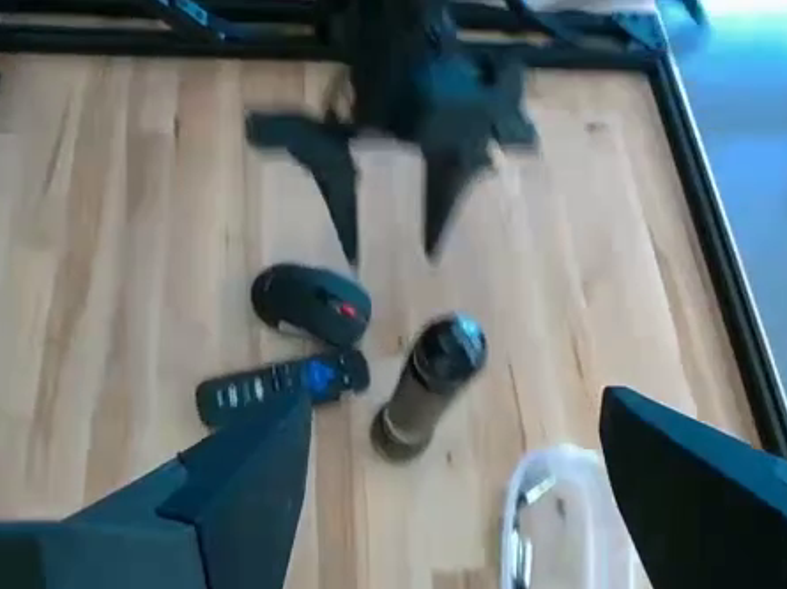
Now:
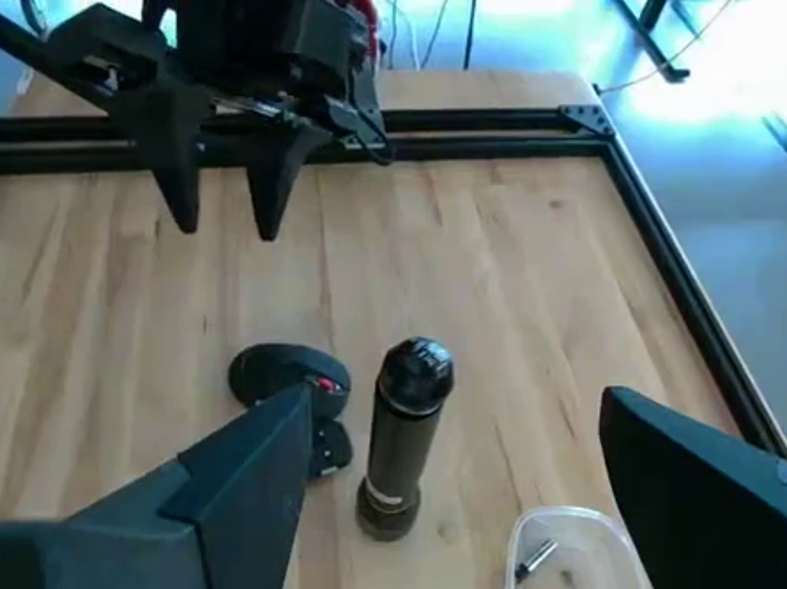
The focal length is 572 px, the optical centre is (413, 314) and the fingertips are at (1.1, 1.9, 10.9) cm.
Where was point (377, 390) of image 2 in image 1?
[410, 362]
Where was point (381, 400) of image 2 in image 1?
[412, 372]
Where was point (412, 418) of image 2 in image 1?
[439, 391]
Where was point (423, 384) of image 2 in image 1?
[455, 365]
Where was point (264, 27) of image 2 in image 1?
out of view
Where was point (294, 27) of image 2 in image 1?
out of view
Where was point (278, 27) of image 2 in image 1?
out of view
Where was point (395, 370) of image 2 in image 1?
[429, 347]
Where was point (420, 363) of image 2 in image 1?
[454, 345]
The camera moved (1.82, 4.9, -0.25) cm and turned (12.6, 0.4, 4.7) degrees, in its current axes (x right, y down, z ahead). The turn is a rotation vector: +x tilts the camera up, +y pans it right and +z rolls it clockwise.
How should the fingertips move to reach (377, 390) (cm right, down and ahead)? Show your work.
In image 1: (410, 362)
Lens distortion: small
With the camera's turn undone = (410, 362) rotated by (-12.6, -0.4, -4.7) degrees = (415, 493)
Disparity in y = 493 - 390 = 103 px
Pixels from centre = 493 - 314 = 179 px
Depth = (focal length · move down - pixels from centre · move ahead) / disparity = (572 · 4.9 - 179 · (-0.25)) / 103 = (2802.8 - (-44.75)) / 103 = 2847.55 / 103 = 27.6 cm
Right of the camera = (x - centre x) · depth / focal length = (377 - 413) · 27.6 / 572 = -1.7 cm
Down from the camera = (y - centre y) · depth / focal length = (390 - 314) · 27.6 / 572 = 3.7 cm
From the fingertips = (right, down, depth) - fingertips = (-1.7, 3.7, 27.6) - (1.1, 1.9, 10.9) = (-2.8, 1.8, 16.7) cm
Is that point where the fingertips would close? no
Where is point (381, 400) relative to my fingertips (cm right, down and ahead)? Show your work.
In image 1: (412, 372)
Lens distortion: small
With the camera's turn undone = (412, 372) rotated by (-12.6, -0.4, -4.7) degrees = (418, 504)
Disparity in y = 504 - 400 = 104 px
Pixels from centre = 504 - 314 = 190 px
Depth = (focal length · move down - pixels from centre · move ahead) / disparity = (572 · 4.9 - 190 · (-0.25)) / 104 = (2802.8 - (-47.5)) / 104 = 2850.3 / 104 = 27.4 cm
Right of the camera = (x - centre x) · depth / focal length = (381 - 413) · 27.4 / 572 = -1.5 cm
Down from the camera = (y - centre y) · depth / focal length = (400 - 314) · 27.4 / 572 = 4.1 cm
From the fingertips = (right, down, depth) - fingertips = (-1.5, 4.1, 27.4) - (1.1, 1.9, 10.9) = (-2.6, 2.2, 16.5) cm
Is that point where the fingertips would close? no
